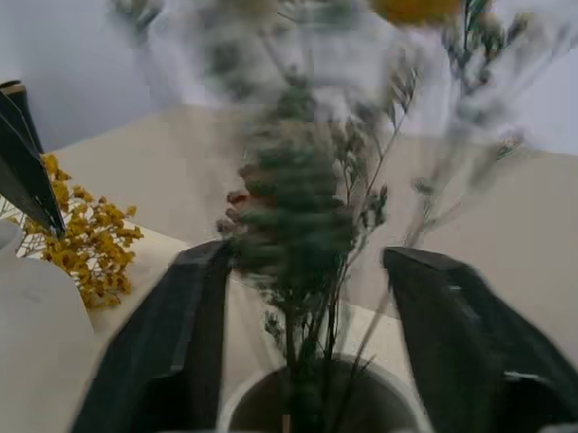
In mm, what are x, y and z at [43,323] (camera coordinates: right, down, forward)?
(-124, 54, 222)

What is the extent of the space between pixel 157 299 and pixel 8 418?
0.212 metres

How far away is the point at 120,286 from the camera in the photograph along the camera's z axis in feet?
1.349

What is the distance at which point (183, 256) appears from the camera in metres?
0.091

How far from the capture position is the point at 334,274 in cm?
11.4

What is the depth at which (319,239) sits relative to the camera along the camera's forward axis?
4.37 inches

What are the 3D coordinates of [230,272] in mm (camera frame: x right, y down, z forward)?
(-15, 14, 116)

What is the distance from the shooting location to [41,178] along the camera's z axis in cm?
13.9

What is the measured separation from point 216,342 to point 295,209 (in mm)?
40

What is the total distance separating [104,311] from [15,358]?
189 millimetres

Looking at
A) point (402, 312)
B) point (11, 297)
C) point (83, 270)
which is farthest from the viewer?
point (83, 270)

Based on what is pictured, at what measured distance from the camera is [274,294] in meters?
0.116

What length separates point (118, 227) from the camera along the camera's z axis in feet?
1.272

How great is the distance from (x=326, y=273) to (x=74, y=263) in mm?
317

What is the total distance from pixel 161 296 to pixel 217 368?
0.80 inches

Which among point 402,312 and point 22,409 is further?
point 22,409

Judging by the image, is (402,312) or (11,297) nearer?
(402,312)

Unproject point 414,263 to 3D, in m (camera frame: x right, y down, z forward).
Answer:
(0.027, 0.010, 0.097)

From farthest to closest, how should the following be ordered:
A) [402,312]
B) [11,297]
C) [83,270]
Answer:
[83,270]
[11,297]
[402,312]

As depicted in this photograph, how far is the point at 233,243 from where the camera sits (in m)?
0.115

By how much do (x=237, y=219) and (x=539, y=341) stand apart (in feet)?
0.231

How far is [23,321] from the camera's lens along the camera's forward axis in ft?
0.705
